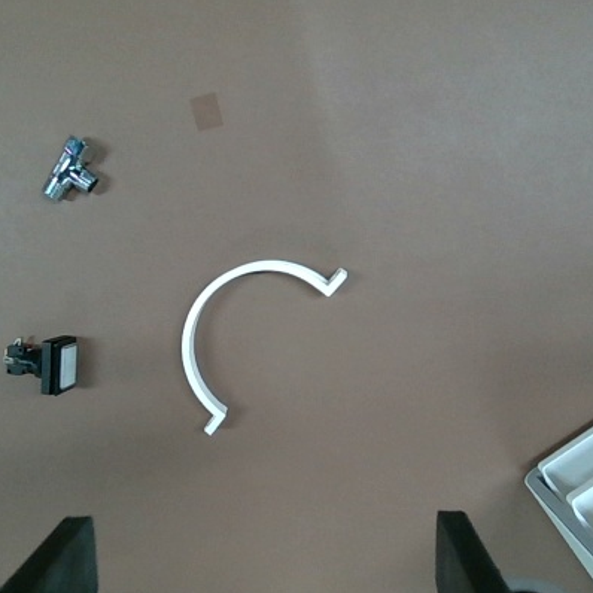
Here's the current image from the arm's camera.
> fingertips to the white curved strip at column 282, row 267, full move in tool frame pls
Left by 1.2 cm, then up by 6.7 cm, then forward by 37.3 cm.
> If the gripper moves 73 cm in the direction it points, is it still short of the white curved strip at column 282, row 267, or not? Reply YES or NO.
NO.
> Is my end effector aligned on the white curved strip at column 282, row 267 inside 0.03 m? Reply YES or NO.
NO.
